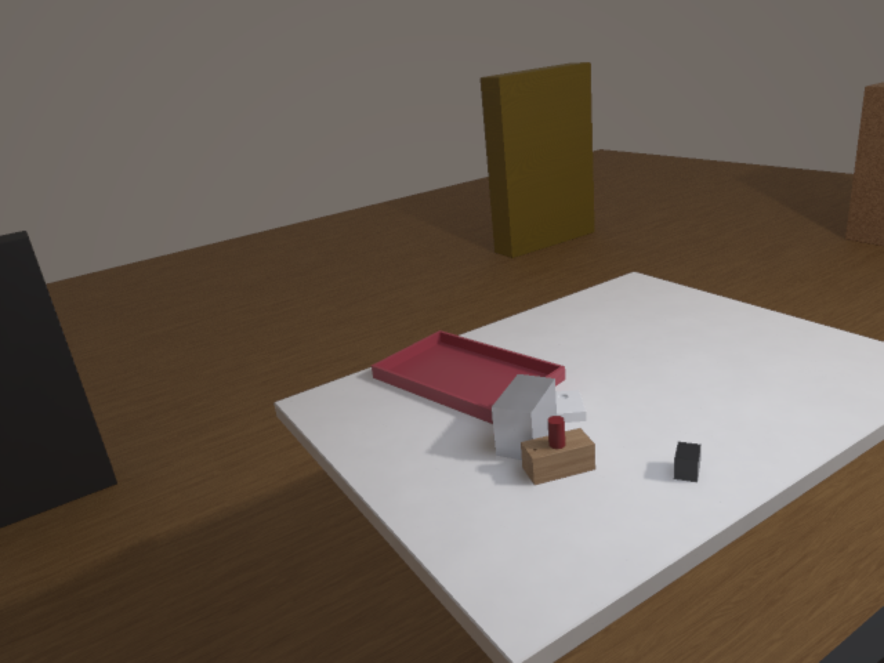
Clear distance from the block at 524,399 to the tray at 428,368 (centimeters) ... 1.6cm
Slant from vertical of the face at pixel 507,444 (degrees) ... 0 deg
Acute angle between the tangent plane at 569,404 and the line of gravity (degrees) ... 87 deg
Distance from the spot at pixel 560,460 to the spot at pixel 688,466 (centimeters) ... 15.4cm
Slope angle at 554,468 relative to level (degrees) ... 90 deg
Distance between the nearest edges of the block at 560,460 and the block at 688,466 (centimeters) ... 9.5cm
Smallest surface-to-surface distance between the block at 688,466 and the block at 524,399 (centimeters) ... 17.3cm
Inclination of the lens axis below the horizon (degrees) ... 23 deg
